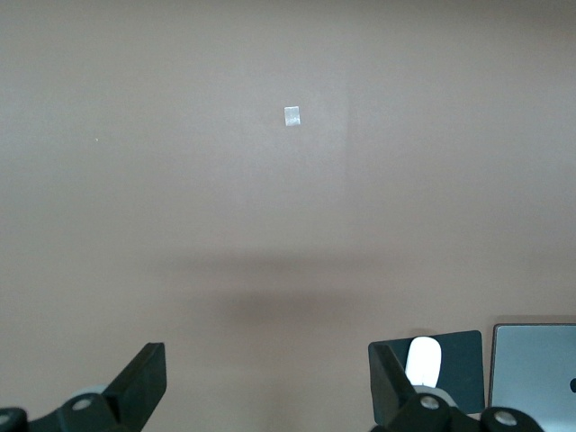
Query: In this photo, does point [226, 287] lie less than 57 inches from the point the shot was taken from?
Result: yep
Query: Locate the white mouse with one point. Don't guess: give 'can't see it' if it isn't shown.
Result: [425, 361]
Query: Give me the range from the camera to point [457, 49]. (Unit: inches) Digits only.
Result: 22.2
